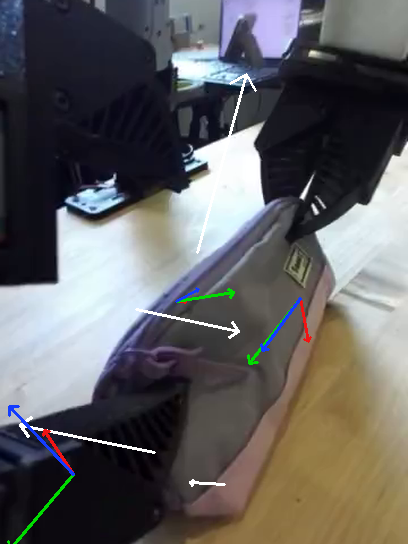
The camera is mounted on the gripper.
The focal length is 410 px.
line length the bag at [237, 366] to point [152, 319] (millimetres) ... 50
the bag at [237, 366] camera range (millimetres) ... 207
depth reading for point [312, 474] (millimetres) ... 228
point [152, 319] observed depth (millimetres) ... 192
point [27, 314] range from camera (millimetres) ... 357
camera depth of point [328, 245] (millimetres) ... 418
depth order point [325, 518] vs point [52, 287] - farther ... point [52, 287]
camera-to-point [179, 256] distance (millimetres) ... 416
